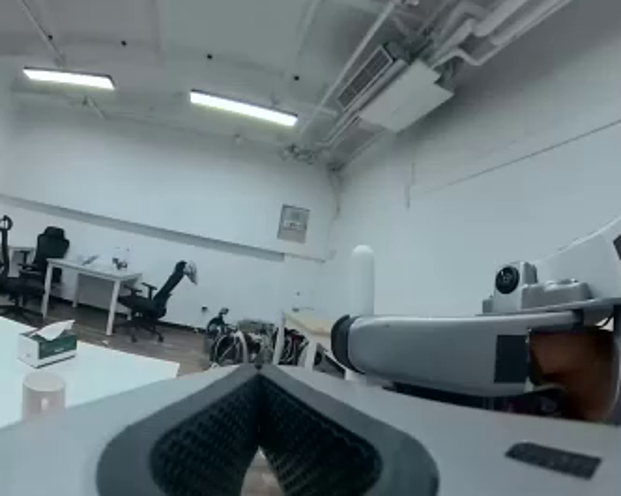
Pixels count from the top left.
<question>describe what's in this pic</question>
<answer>A gripper's dark textured fingers are at the bottom, with a grey robot arm to the right, a white table to the left, and black office chairs and a desk by the far wall under two ceiling lights.</answer>
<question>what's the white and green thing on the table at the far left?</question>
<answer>A tissue box</answer>
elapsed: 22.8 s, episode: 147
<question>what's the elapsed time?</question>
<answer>The elapsed time is 22.8 s.</answer>
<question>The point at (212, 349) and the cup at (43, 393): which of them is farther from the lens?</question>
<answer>It's the point at (212, 349).</answer>
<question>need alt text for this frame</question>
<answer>Wrist-camera view of a white-walled workspace with a robot arm on the right and desks and office chairs in the background.</answer>
